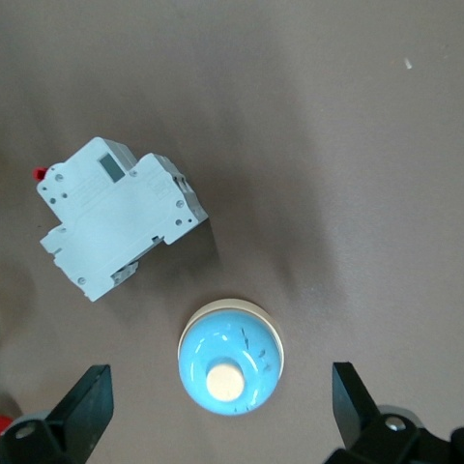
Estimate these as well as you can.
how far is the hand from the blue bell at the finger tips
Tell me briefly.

approx 31 millimeters

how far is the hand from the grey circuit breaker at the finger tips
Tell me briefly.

approx 93 millimeters

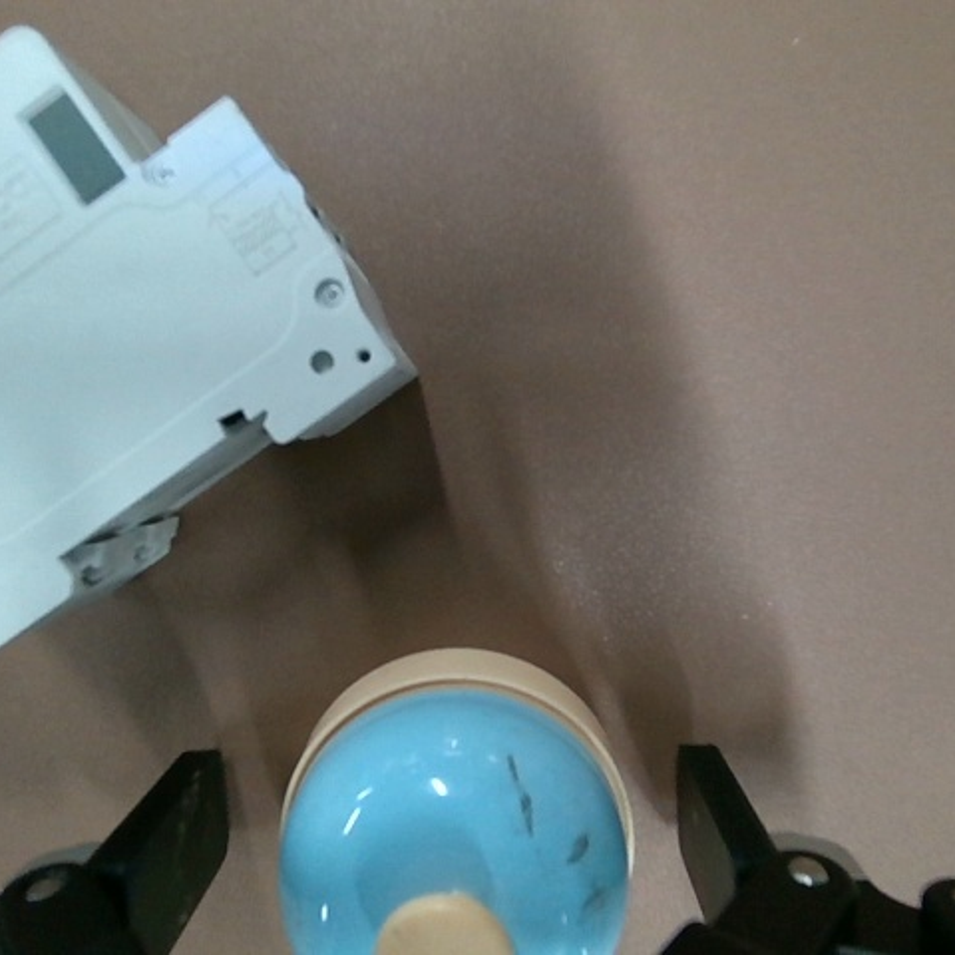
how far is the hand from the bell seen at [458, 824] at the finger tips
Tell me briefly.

approx 55 millimeters

